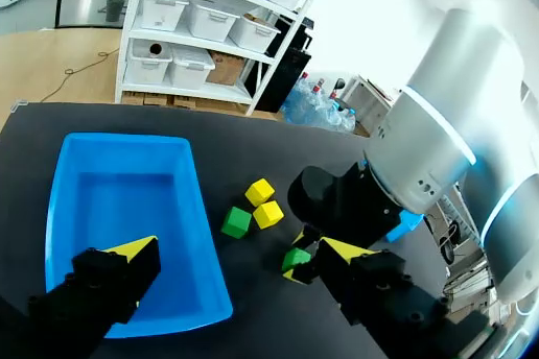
Is the green cube @ x=238, y=220's width bigger than 2 cm?
Yes
which one closer to camera, the green cube @ x=238, y=220 or the yellow cube @ x=261, y=191?
The nearer one is the green cube.
